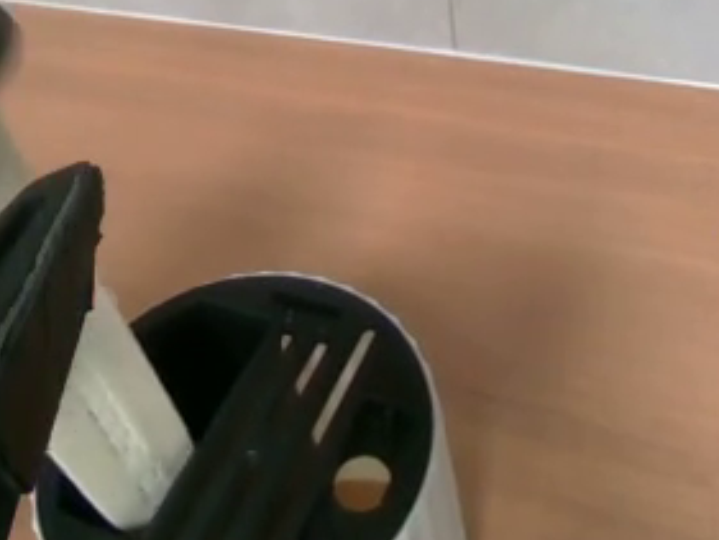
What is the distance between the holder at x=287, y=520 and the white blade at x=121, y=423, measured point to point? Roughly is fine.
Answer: That's roughly 0.06 metres.
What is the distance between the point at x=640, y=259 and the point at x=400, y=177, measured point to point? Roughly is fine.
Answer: That's roughly 0.21 metres.
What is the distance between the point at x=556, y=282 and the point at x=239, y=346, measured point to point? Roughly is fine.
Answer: That's roughly 0.32 metres.
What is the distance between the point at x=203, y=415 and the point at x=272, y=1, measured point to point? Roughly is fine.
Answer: That's roughly 0.60 metres.
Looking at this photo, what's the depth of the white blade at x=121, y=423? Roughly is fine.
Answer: Maybe 0.28 metres.
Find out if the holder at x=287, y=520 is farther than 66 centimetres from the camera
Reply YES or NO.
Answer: NO.
